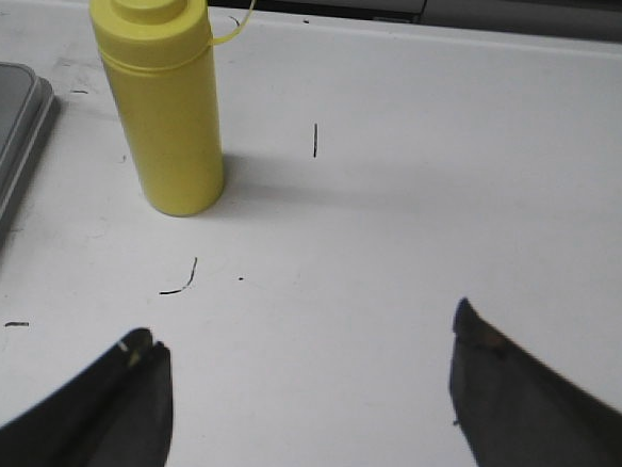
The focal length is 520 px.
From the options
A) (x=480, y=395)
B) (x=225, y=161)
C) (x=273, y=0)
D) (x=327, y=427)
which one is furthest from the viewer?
(x=273, y=0)

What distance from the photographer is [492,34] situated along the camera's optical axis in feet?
1.791

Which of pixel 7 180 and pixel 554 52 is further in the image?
pixel 554 52

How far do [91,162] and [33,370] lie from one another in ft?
0.544

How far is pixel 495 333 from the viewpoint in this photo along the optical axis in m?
0.105

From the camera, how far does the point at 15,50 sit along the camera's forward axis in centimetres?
47.0

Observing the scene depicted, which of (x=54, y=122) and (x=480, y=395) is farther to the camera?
(x=54, y=122)

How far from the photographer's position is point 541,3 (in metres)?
0.530

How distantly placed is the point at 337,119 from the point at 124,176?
7.42 inches

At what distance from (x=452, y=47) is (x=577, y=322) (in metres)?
0.295

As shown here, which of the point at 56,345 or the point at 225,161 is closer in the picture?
the point at 56,345

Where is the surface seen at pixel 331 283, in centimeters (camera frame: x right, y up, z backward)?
(1.5, -3.6, -38.3)

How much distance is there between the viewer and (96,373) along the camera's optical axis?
0.296ft

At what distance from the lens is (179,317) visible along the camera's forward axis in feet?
1.174

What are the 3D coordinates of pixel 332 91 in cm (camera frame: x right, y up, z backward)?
(2.0, 13.2, -48.5)

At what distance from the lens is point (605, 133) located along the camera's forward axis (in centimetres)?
48.9

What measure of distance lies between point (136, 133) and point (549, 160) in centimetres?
34.7

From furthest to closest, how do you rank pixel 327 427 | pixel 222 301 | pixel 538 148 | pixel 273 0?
pixel 273 0
pixel 538 148
pixel 222 301
pixel 327 427

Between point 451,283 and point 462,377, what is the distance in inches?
11.55

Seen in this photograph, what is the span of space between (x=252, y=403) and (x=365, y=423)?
72 mm

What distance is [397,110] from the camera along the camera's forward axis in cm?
48.0

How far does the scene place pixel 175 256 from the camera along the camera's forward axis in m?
0.381

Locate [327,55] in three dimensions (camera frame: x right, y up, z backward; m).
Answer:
(0.016, 0.173, -0.508)
